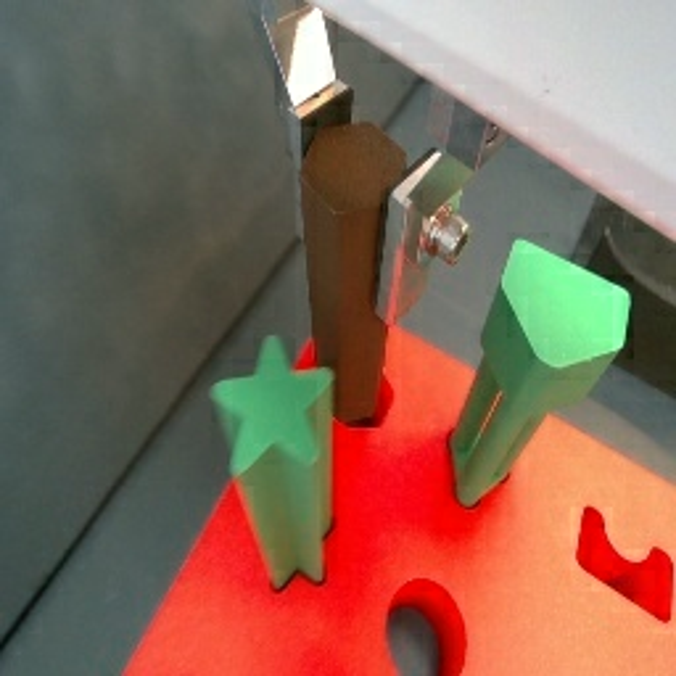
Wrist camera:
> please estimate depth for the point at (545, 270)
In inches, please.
5.6 in
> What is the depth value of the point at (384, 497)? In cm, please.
21.0 cm
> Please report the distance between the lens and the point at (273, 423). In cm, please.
11.7 cm
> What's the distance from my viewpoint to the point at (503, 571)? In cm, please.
19.4 cm
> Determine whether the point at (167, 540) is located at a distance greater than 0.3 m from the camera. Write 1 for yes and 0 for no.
0
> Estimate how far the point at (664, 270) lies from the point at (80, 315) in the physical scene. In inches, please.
17.0 in
